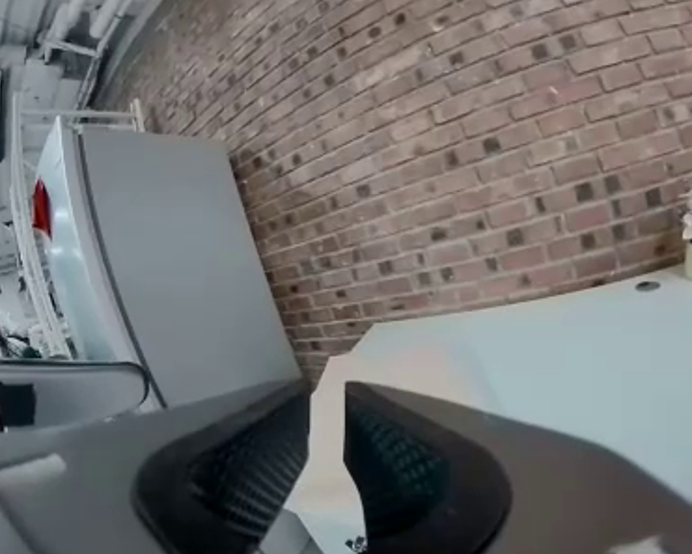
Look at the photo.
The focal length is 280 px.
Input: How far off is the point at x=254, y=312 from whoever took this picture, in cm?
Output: It's roughly 87.6cm from the lens.
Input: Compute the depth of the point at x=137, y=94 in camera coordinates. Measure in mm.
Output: 1131mm or so.
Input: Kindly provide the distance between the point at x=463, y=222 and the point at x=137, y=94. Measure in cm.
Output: My estimate is 175.5cm.
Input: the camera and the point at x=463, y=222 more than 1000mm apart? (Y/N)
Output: N
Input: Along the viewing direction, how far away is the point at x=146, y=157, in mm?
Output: Around 604mm.
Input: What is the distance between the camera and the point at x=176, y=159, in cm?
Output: I'd estimate 68.8cm.
